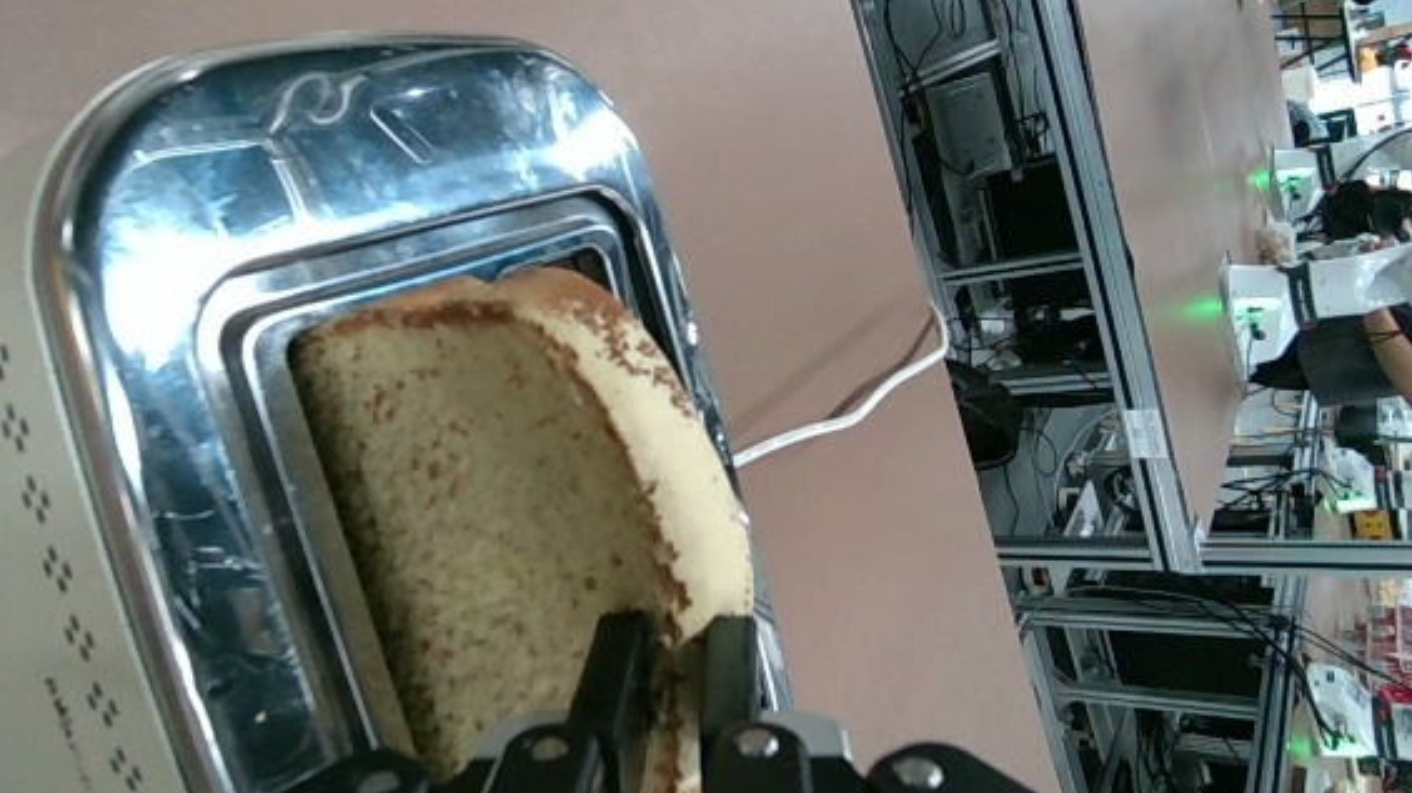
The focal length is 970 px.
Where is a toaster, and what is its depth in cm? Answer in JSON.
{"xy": [158, 654], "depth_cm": 15.6}
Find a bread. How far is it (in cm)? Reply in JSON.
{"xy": [524, 466], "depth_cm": 16.5}
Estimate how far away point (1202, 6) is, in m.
2.091
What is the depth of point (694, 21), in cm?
59.0
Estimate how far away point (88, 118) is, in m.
0.159
